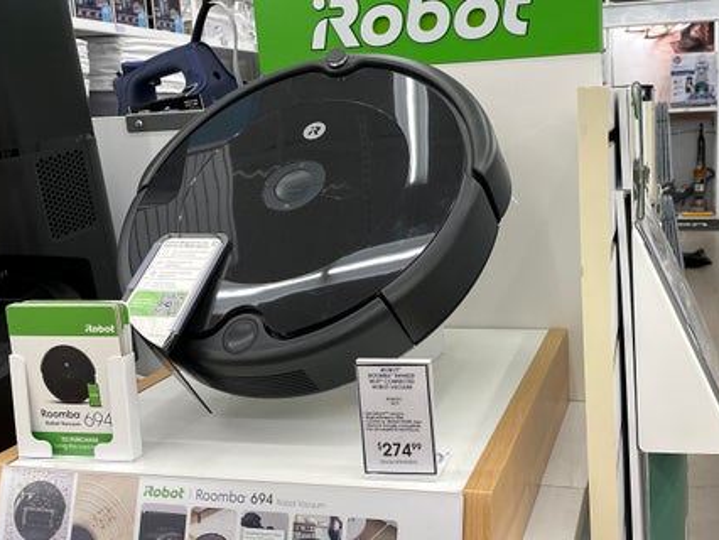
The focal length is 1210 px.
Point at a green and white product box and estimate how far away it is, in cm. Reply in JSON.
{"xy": [73, 378], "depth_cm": 93.3}
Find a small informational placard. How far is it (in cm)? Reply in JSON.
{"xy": [171, 284], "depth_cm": 95.4}
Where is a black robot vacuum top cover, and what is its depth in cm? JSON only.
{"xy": [326, 218], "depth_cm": 97.6}
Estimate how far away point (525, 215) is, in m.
1.192
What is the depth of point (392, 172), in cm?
99.3
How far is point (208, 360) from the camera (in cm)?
93.4
